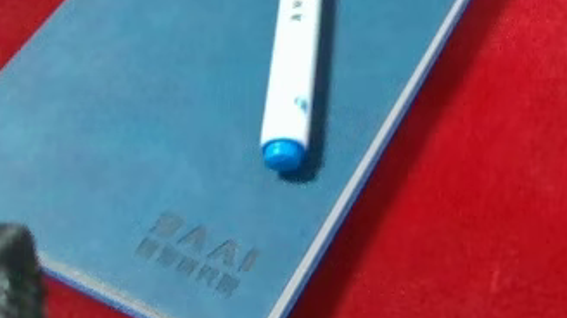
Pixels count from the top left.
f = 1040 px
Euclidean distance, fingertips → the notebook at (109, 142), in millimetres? About 304 mm.
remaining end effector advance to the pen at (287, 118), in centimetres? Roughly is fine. 24 cm.
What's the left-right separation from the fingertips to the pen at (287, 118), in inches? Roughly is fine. 2 in to the left to line up with the pen at (287, 118).
